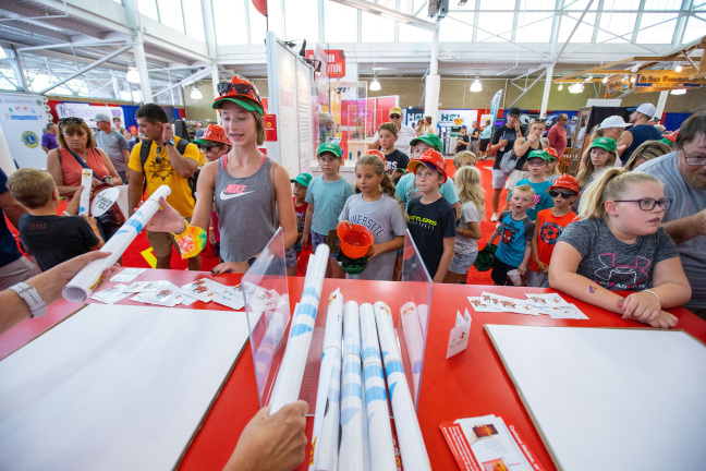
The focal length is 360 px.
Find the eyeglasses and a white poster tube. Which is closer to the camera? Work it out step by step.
Eyeglasses: pixel (648, 203), depth ≈ 123.1 cm
White poster tube: pixel (301, 334), depth ≈ 84.9 cm
Depths: 84.9 < 123.1
Answer: white poster tube
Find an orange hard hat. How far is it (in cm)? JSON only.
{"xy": [239, 95], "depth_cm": 137.6}
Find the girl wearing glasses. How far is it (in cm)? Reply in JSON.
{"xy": [622, 250], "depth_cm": 130.7}
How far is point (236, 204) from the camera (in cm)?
152.9
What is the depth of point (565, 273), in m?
1.303
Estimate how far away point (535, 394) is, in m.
0.889
